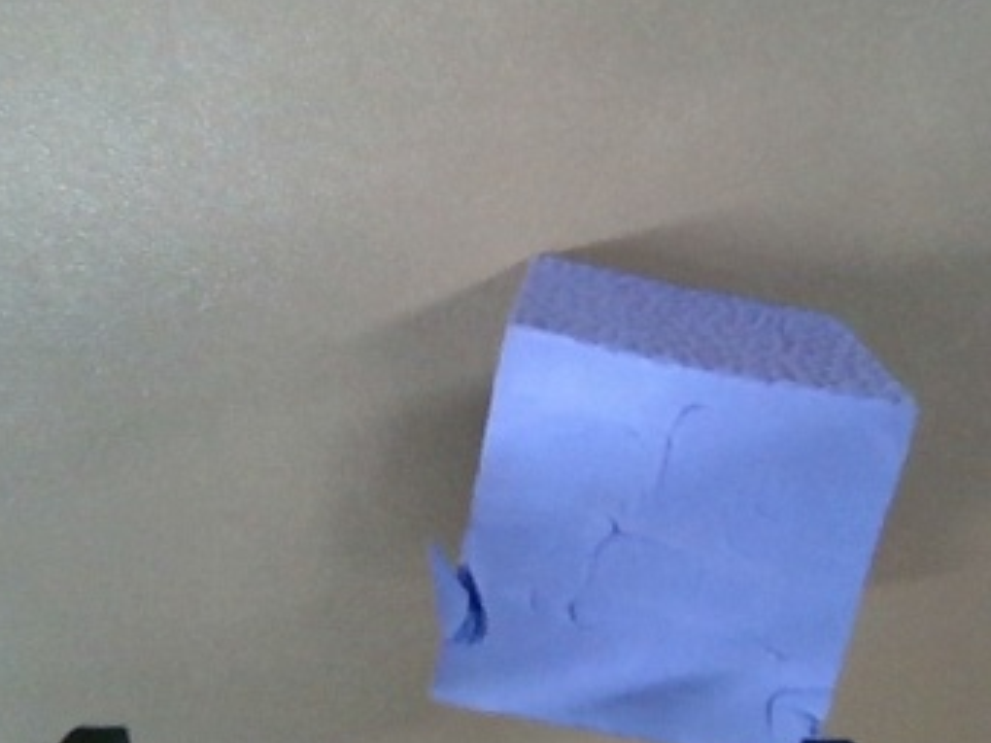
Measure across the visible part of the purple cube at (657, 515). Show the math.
Actual size ≈ 5.8 cm
Edges: (482, 462), (864, 579)
Size in pixels = sqrt((864 - 482)^2 + (579 - 462)^2) = 400 px
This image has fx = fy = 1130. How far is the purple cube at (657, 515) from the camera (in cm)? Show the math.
Depth = focal length * actual size / size in pixels = 1130 * 5.8 / 400 = 16.4 cm
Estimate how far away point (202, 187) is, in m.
0.213
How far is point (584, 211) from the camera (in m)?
0.210
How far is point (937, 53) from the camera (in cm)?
19.9
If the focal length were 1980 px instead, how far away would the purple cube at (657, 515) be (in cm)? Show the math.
Depth = focal length * actual size / size in pixels = 1980 * 5.8 / 400 = 28.7 cm
